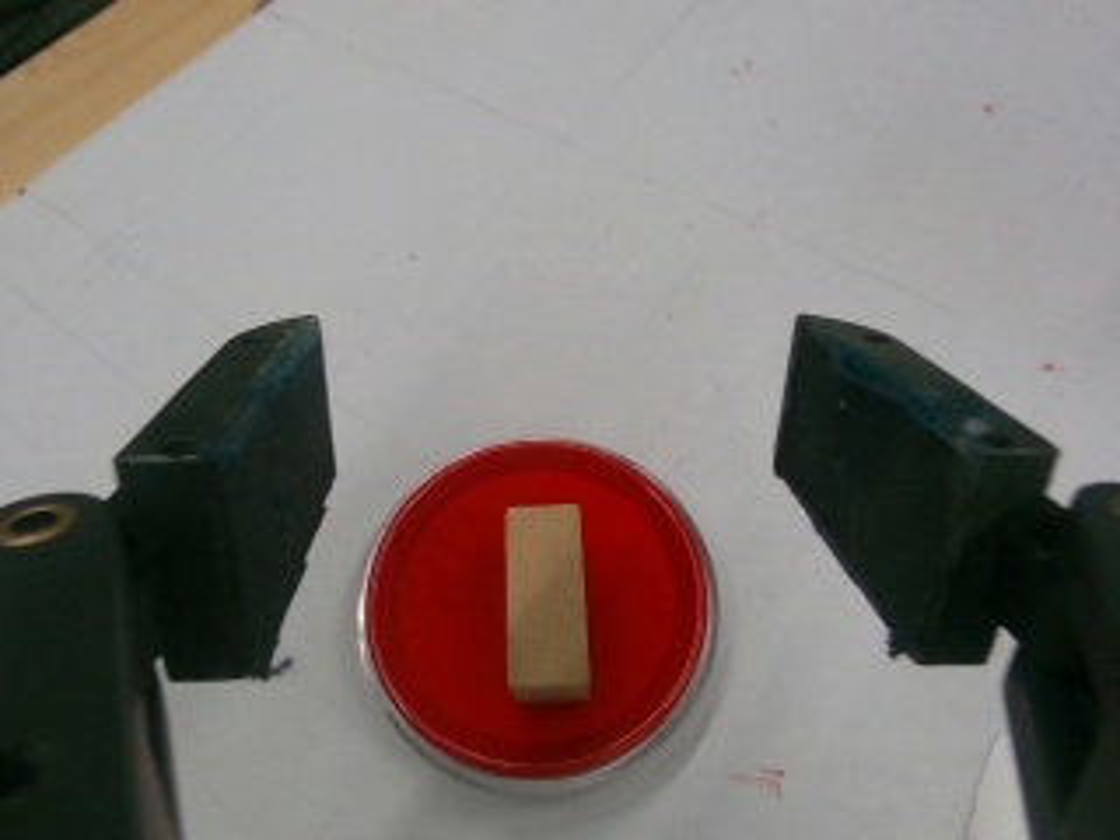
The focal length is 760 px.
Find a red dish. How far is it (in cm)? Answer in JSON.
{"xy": [432, 586], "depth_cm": 17.2}
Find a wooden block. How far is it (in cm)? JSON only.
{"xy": [547, 624], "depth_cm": 14.2}
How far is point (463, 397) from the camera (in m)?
0.212
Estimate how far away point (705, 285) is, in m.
0.223
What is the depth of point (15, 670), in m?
0.056
